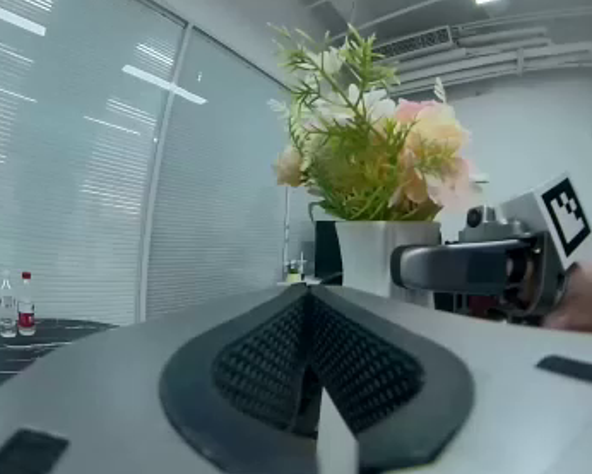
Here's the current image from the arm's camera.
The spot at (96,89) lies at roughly 0.90 m from the camera.
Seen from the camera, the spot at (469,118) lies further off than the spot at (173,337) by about 2.08 m.
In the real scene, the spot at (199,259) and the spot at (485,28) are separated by 3.11 m, point to point.
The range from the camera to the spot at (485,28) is 1.55 m.
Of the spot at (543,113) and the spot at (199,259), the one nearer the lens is the spot at (199,259).
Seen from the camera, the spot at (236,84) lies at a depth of 1.51 m.
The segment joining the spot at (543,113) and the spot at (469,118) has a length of 0.77 m.
